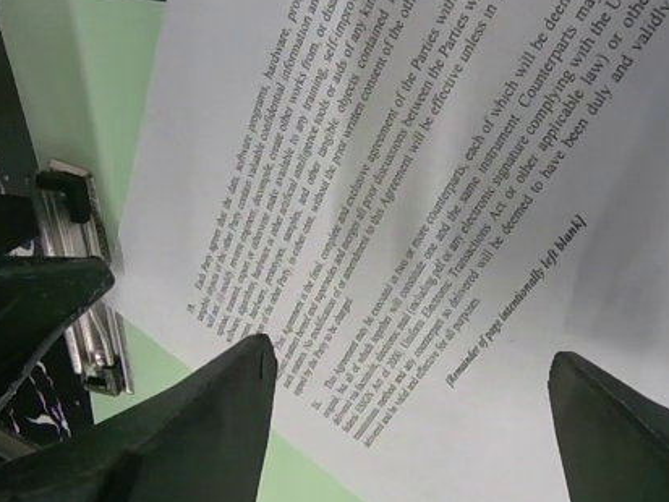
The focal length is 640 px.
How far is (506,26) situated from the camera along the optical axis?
0.136 m

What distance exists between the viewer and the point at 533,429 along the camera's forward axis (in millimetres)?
175

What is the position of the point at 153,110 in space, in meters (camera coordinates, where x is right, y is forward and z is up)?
(-0.054, 0.201, 0.042)

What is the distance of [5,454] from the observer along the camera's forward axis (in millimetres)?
375

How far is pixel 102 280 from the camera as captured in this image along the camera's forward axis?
0.235m

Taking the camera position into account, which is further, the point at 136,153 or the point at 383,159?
the point at 136,153

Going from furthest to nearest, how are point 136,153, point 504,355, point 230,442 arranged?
point 136,153 → point 504,355 → point 230,442

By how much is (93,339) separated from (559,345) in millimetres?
194

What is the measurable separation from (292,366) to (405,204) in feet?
0.257

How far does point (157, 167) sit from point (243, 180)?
0.034 m

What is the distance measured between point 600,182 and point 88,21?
0.155 meters

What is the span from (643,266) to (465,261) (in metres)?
0.045

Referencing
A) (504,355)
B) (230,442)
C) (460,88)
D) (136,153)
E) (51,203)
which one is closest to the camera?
(230,442)

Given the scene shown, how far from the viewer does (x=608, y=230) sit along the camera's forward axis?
141 mm

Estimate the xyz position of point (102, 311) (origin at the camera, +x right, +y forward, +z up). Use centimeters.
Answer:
(-9.0, 26.0, -2.4)

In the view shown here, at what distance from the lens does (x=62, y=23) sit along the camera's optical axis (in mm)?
206

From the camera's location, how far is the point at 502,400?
17.7 centimetres

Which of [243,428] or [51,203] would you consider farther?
[51,203]

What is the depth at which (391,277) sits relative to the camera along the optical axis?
180 millimetres

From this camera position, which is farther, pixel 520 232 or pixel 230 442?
pixel 520 232

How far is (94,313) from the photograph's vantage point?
0.264 metres

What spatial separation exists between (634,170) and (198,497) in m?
0.108

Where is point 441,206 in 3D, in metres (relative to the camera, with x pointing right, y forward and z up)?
(0.028, 0.162, 0.011)
